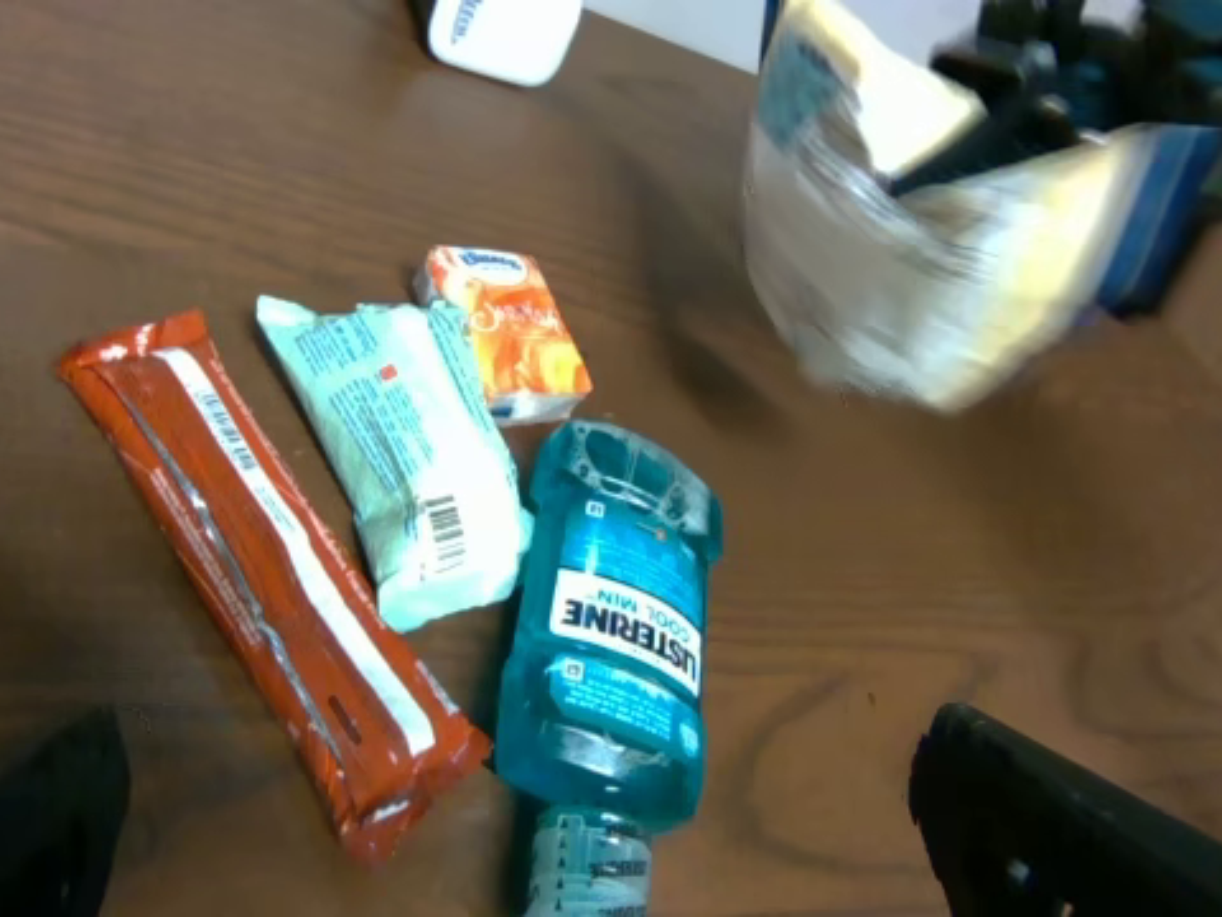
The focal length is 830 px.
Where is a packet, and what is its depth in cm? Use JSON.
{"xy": [388, 742], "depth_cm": 22.9}
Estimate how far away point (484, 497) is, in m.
0.269
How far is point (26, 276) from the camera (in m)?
0.274
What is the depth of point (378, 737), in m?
0.229
